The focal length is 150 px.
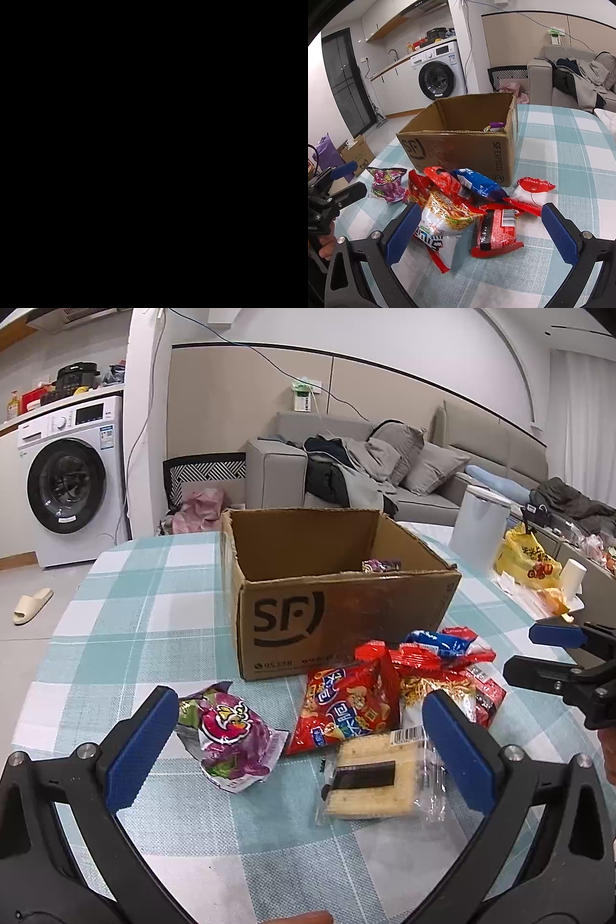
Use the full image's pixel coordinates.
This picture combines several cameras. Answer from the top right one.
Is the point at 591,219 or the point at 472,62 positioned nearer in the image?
the point at 591,219

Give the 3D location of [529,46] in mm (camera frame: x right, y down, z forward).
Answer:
(829, -1472, 1390)

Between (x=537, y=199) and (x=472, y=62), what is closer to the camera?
(x=537, y=199)

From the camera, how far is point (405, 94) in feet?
7.07

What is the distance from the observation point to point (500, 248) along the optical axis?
135mm

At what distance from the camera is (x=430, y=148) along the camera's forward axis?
0.23 m

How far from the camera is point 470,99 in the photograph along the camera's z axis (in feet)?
1.04

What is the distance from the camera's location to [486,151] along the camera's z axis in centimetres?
19.0

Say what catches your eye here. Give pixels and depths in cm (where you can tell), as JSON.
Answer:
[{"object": "purple packet", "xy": [494, 126]}, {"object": "open cardboard box", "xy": [465, 152], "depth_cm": 20.7}, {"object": "noodle bag", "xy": [448, 218], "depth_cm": 15.1}, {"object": "blue packet", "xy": [477, 183], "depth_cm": 18.0}, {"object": "white-and-red packet", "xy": [534, 192], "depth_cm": 17.5}, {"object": "red bar", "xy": [498, 231], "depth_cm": 14.8}]

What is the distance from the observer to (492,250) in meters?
0.14

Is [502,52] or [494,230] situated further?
[502,52]

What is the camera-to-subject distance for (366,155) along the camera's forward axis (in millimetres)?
1380

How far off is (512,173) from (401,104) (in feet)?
8.59

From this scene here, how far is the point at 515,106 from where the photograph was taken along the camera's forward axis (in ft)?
0.79

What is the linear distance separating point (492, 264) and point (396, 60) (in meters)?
3.48

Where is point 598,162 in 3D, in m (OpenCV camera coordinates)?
(0.276, 0.011, 0.200)

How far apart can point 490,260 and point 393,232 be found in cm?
13.7

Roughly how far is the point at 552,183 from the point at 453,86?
1584 mm
